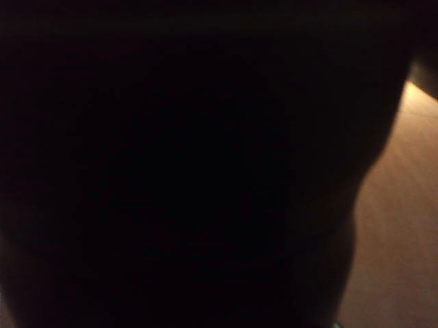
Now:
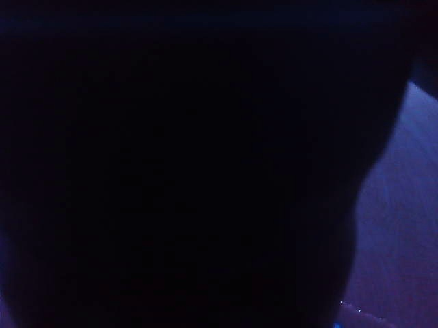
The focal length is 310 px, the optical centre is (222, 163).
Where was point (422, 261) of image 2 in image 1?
[418, 301]
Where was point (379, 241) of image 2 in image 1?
[378, 282]
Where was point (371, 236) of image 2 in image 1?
[370, 278]
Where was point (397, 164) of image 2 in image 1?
[395, 204]
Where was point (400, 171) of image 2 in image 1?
[397, 212]
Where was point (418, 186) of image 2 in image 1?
[414, 227]
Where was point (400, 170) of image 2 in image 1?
[397, 210]
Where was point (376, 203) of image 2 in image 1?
[374, 245]
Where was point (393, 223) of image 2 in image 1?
[391, 264]
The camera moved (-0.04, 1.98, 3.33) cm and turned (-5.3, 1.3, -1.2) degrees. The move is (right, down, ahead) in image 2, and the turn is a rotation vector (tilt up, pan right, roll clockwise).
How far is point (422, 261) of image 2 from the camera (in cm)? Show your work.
In image 1: (418, 301)
Lens distortion: small
Without the rotation = (418, 301) rotated by (5.3, -1.3, 1.2) degrees = (399, 270)
Disparity in x = 399 - 422 = -23 px
Pixels from centre = 399 - 222 = 177 px
Depth = (focal length * move right - pixels from centre * move ahead) / disparity = (310 * (-0.04) - 177 * 3.33) / (-23) = (-12.4 - 589.41) / (-23) = -601.81 / (-23) = 26.2 cm
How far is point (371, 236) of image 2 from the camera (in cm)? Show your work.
In image 1: (370, 278)
Lens distortion: small
Without the rotation = (370, 278) rotated by (5.3, -1.3, 1.2) degrees = (355, 248)
Disparity in x = 355 - 371 = -16 px
Pixels from centre = 355 - 222 = 133 px
Depth = (focal length * move right - pixels from centre * move ahead) / disparity = (310 * (-0.04) - 133 * 3.33) / (-16) = (-12.4 - 442.89) / (-16) = -455.29 / (-16) = 28.5 cm
